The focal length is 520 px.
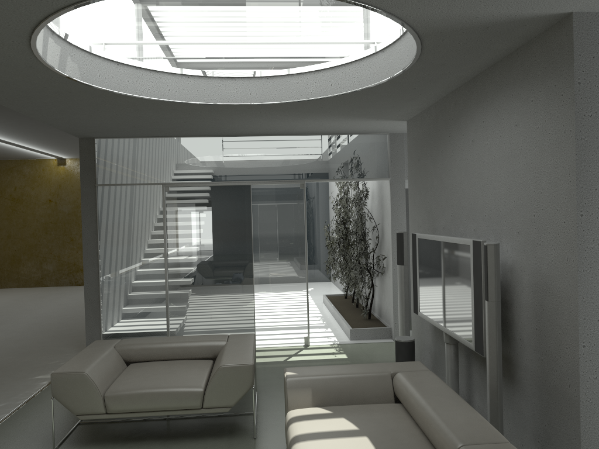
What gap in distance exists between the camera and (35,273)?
13.3 meters

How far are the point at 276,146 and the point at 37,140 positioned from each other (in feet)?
20.1

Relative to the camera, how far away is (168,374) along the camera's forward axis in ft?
13.6

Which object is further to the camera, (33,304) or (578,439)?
(33,304)

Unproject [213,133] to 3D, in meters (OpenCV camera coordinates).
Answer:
(-1.06, -1.12, 6.36)

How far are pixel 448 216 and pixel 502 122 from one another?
49.2 inches

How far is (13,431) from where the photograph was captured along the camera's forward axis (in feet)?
13.6

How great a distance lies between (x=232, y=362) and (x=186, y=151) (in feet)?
11.2

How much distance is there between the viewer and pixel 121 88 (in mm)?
4181

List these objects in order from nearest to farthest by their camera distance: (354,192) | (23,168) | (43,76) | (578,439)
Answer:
(578,439)
(43,76)
(354,192)
(23,168)

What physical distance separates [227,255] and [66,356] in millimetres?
2347

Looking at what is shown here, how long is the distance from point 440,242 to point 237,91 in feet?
7.32

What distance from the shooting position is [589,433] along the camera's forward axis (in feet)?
9.11

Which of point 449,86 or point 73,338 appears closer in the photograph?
point 449,86

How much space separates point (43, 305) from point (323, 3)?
9425 mm

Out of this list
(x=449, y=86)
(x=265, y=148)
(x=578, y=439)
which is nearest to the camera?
(x=578, y=439)

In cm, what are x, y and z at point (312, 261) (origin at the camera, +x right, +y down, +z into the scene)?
(33, 92, 1282)

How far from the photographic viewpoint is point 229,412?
4434 mm

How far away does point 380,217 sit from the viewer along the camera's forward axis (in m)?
7.31

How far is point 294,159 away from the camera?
6621 mm

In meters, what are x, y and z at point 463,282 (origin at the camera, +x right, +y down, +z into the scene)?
(1.19, 0.42, 3.75)

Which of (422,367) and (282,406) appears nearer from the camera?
(422,367)

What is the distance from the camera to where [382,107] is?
5060 mm
